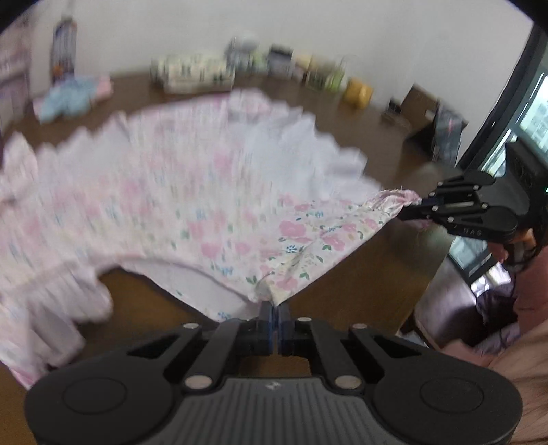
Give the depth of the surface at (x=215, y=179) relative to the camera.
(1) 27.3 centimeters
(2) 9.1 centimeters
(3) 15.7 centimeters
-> (1)
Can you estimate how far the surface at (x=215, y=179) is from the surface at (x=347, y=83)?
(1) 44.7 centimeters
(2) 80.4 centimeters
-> (2)
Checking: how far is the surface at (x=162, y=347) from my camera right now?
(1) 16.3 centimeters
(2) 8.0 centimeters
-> (2)
